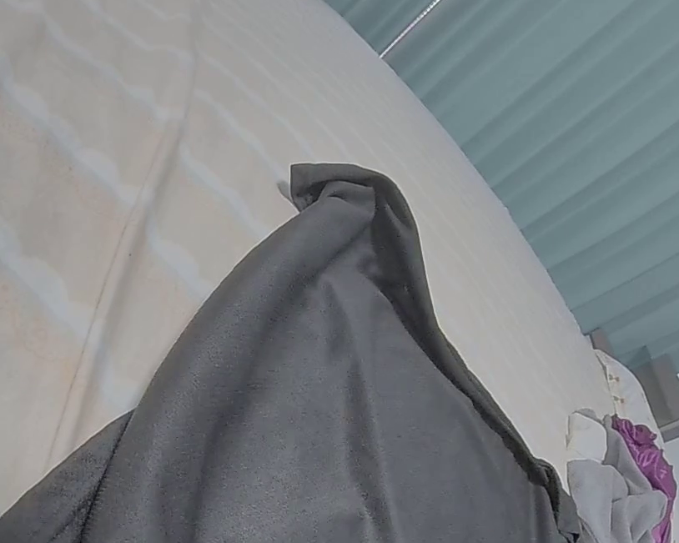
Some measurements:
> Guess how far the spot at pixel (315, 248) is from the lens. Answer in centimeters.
25.8 cm or so.
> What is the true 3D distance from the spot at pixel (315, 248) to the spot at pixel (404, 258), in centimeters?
Straight line: 10.4 cm.
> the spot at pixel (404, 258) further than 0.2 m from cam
yes
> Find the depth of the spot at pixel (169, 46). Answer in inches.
12.9 in from the camera.
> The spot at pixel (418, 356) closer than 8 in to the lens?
no
